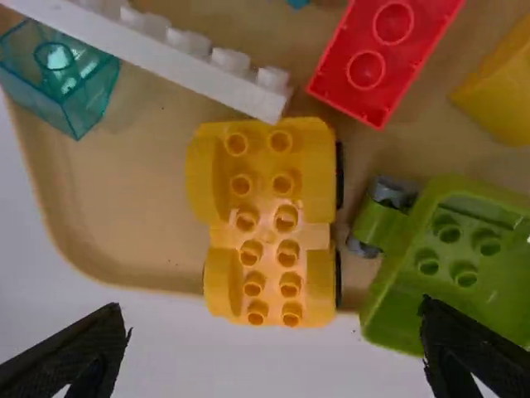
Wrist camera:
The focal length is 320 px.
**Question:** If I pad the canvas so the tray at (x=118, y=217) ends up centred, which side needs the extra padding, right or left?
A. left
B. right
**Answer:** A

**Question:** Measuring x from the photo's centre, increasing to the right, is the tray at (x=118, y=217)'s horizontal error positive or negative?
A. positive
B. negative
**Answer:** B

